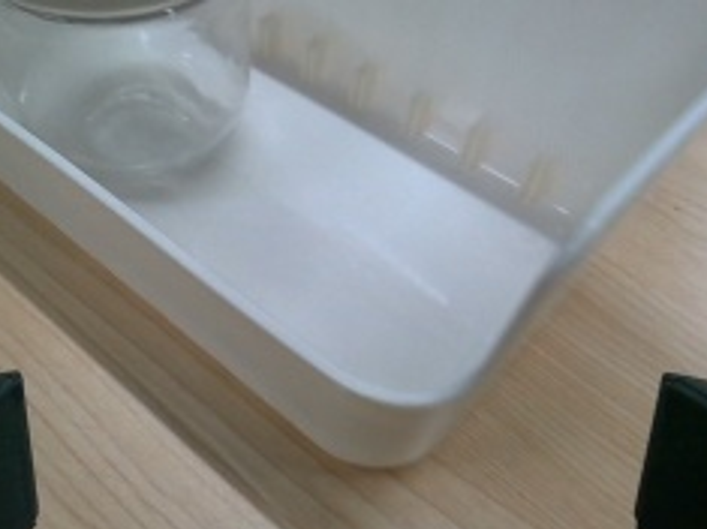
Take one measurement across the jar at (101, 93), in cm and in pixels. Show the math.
Physical span ≈ 7.3 cm
Endpoints: (13, 93), (245, 93)
Span in the image = 245 - 13 = 232 px
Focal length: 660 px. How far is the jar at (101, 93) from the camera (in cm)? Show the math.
Distance from the camera = focal length · physical span / span in the image = 660 · 7.3 / 232 = 20.8 cm
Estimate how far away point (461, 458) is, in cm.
18.0
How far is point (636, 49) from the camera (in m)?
0.184
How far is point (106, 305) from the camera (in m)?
0.206
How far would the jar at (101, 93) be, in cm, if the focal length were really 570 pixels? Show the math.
Distance from the camera = focal length · physical span / span in the image = 570 · 7.3 / 232 = 17.9 cm
